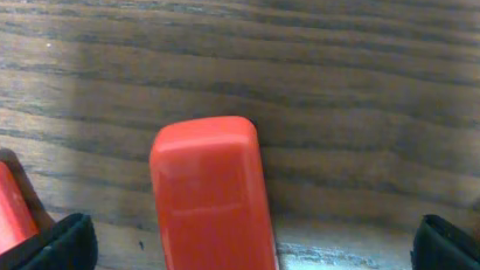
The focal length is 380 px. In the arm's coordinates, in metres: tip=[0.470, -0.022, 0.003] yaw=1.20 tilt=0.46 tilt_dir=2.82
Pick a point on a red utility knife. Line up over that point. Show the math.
Red utility knife: at (206, 160)
Spot straight below the gripper: (248, 236)
Gap right in the image: about -0.007 m
Gap up in the image: about 0.024 m
Image right, in the arm's axes = (cos(yaw), sin(yaw)) = (cos(1.20), sin(1.20)) = (0.362, 0.932)
Image up, in the arm's axes = (-sin(yaw), cos(yaw)) = (-0.932, 0.362)
Move = gap right * image right + gap up * image up = -0.007 * (0.362, 0.932) + 0.024 * (-0.932, 0.362) = (-0.025, 0.002) m
Target = tip + move = (0.470, -0.022) + (-0.025, 0.002) = (0.445, -0.020) m
Distance to move = sqrt((-0.025)^2 + 0.002^2) = 0.025 m
Already lined up (within 0.02 m)? 0.025 >= 0.02, so no
